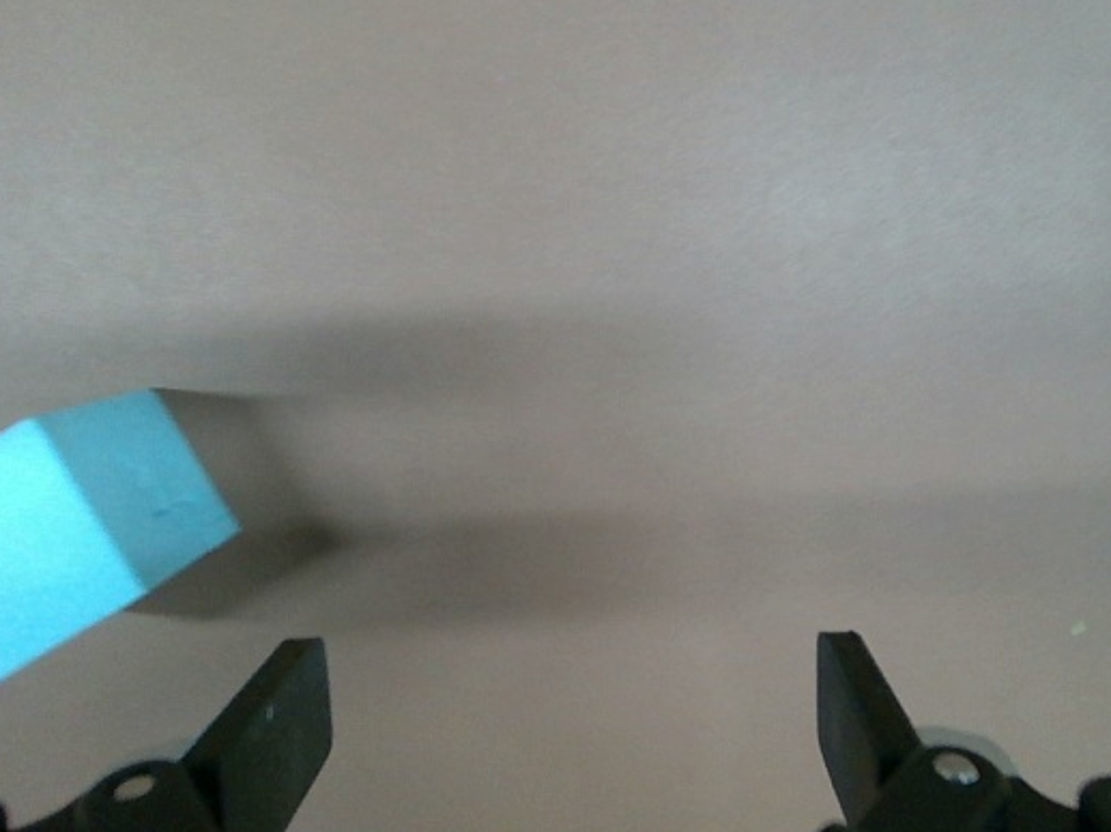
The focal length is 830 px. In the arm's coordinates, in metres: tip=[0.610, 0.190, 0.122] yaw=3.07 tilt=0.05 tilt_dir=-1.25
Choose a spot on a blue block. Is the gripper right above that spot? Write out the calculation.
Blue block: at (82, 504)
Spot straight below the gripper: (603, 489)
Offset right in the picture ~ -0.143 m
Offset up in the picture ~ 0.011 m
Picture right, in the arm's axes = (cos(yaw), sin(yaw)) = (cos(3.07), sin(3.07)) = (-0.997, 0.072)
Picture up, in the arm's axes = (-sin(yaw), cos(yaw)) = (-0.072, -0.997)
Move = offset right * picture right + offset up * picture up = -0.143 * (-0.997, 0.072) + 0.011 * (-0.072, -0.997) = (0.142, -0.021) m
New position = tip + move = (0.610, 0.190) + (0.142, -0.021) = (0.752, 0.169) m
Distance to move = sqrt(0.142**2 + (-0.021)**2) = 0.144 m
Lined up (within 0.02 m)? 0.144 >= 0.02, so no
